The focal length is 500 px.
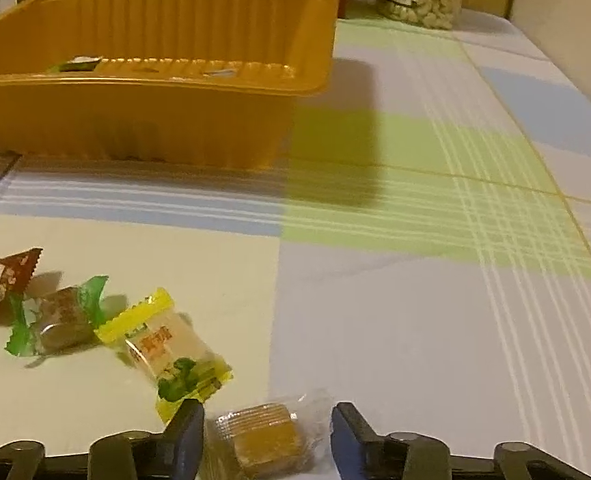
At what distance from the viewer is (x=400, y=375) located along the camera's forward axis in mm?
186

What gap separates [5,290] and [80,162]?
12.3 centimetres

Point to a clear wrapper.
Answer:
[270,438]

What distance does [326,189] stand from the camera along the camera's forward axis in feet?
0.900

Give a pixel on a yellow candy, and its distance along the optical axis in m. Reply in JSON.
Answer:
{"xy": [174, 349], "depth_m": 0.171}

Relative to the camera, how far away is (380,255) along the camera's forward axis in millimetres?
237

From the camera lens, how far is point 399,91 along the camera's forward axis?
384 millimetres

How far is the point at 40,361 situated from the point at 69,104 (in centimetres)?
13.9

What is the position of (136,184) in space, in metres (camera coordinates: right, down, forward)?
(-0.085, -0.031, 0.267)

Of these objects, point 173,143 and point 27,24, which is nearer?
point 173,143

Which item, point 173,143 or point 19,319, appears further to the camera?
point 173,143

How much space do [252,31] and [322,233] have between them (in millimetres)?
221

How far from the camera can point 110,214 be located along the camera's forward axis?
247 millimetres

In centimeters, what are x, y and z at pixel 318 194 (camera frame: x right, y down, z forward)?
(1.2, -2.4, 26.9)

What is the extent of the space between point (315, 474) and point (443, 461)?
0.272 feet

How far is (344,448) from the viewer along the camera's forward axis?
0.356ft

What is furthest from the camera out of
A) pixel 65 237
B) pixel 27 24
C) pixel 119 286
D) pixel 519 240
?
pixel 27 24

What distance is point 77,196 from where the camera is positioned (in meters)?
0.257

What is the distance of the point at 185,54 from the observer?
399mm
